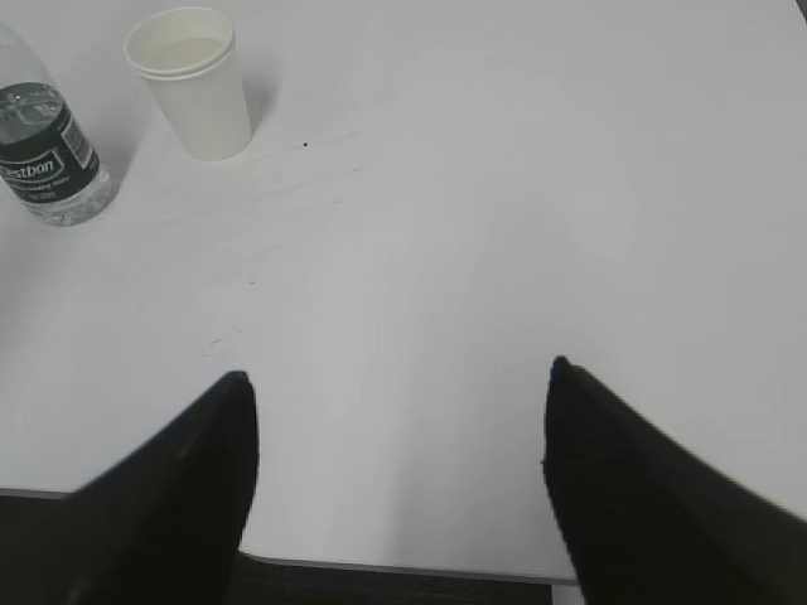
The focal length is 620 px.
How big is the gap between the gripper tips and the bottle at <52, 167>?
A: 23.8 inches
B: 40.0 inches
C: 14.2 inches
C
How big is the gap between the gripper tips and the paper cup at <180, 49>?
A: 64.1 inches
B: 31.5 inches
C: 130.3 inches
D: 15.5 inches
D
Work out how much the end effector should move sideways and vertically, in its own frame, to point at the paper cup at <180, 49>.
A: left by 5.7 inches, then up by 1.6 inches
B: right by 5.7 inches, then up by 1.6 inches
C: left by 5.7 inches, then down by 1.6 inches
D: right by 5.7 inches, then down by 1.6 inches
A
